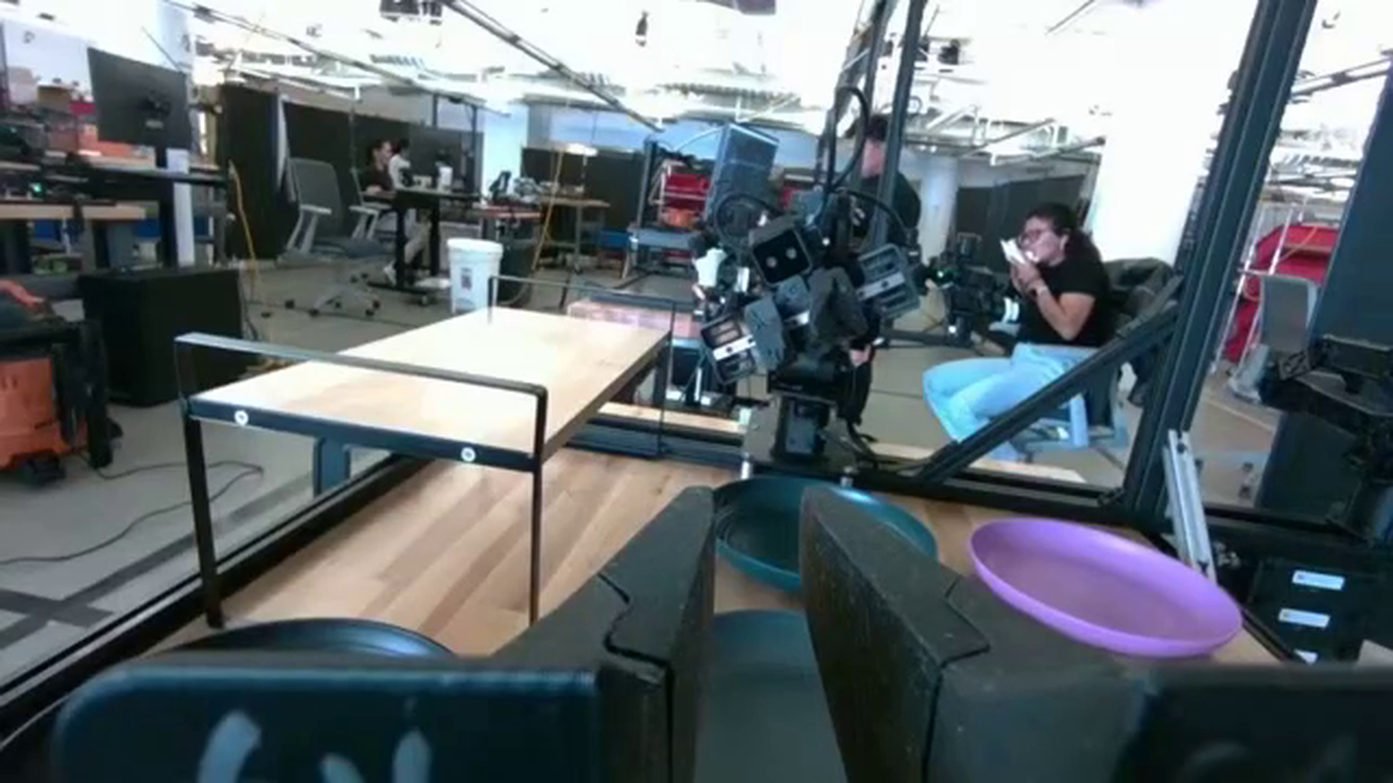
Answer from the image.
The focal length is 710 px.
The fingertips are 22.7 centimetres off the table.
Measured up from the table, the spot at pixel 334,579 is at 0.0 centimetres.
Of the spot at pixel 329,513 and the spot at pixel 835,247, the spot at pixel 835,247 is higher.
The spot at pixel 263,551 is 2.0 centimetres above the table.
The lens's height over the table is 27.4 centimetres.
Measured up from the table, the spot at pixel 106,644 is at 2.2 centimetres.
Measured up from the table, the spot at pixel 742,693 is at 0.0 centimetres.
